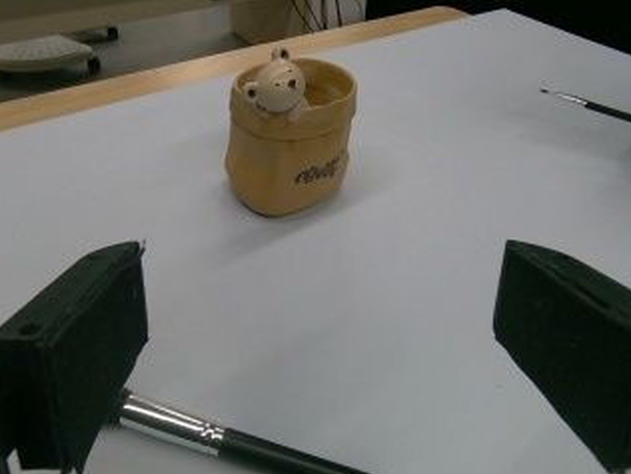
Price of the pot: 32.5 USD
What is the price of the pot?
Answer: The pot's price is 32.5 USD.
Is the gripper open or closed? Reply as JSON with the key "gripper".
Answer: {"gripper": "open"}
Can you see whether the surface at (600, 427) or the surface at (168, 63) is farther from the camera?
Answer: The surface at (168, 63).
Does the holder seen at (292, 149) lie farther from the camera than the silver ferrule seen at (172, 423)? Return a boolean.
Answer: True
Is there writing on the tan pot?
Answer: Yes, dark lettering.
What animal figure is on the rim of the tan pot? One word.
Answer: Bear
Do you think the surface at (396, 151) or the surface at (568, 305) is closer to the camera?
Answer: The surface at (568, 305).
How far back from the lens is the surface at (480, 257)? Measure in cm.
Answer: ~28.3 centimetres.
